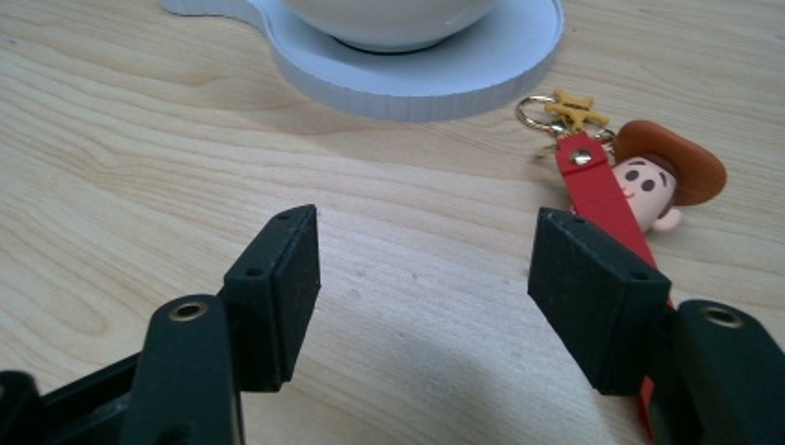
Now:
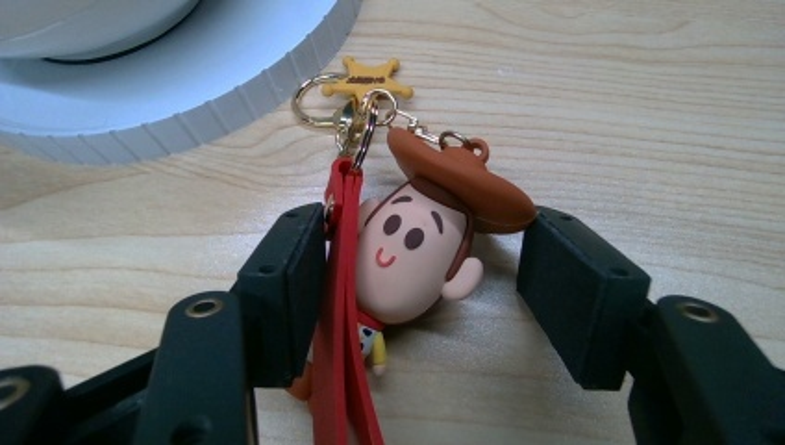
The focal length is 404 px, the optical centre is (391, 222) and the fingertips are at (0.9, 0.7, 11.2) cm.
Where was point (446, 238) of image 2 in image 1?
[666, 190]
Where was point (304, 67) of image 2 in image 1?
[527, 85]
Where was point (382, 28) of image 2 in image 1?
[572, 70]
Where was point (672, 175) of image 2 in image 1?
out of view
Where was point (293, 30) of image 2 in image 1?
[517, 63]
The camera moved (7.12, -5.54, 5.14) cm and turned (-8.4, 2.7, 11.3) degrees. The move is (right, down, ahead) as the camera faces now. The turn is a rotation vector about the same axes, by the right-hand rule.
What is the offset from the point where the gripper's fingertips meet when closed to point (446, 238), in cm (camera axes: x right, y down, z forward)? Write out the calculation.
In image 1: (666, 190)
Lens distortion: small
Without the rotation = (666, 190) rotated by (8.4, -2.7, -11.3) degrees = (630, 79)
Parallax in x = 630 - 446 = 184 px
Pixels from centre = 630 - 391 = 239 px
Depth = (focal length * move right - pixels from centre * move ahead) / parallax = (404 * 7.12 - 239 * 5.14) / 184 = (2876.48 - 1228.46) / 184 = 1648.02 / 184 = 9.0 cm
Right of the camera = (x - centre x) * depth / focal length = (446 - 391) * 9.0 / 404 = 1.2 cm
Down from the camera = (y - centre y) * depth / focal length = (238 - 222) * 9.0 / 404 = 0.4 cm
From the fingertips = (right, down, depth) - fingertips = (1.2, 0.4, 9.0) - (0.9, 0.7, 11.2) = (0.3, -0.3, -2.2) cm
Between the fingers? yes
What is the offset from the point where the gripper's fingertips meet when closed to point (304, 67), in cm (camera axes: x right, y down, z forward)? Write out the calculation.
In image 1: (527, 85)
Lens distortion: small
Without the rotation = (527, 85) rotated by (8.4, -2.7, -11.3) degrees = (478, -6)
Parallax in x = 478 - 304 = 174 px
Pixels from centre = 478 - 391 = 87 px
Depth = (focal length * move right - pixels from centre * move ahead) / parallax = (404 * 7.12 - 87 * 5.14) / 174 = (2876.48 - 447.18) / 174 = 2429.3 / 174 = 14.0 cm
Right of the camera = (x - centre x) * depth / focal length = (304 - 391) * 14.0 / 404 = -3.0 cm
Down from the camera = (y - centre y) * depth / focal length = (67 - 222) * 14.0 / 404 = -5.4 cm
From the fingertips = (right, down, depth) - fingertips = (-3.0, -5.4, 14.0) - (0.9, 0.7, 11.2) = (-3.9, -6.1, 2.8) cm
Between the fingers? no
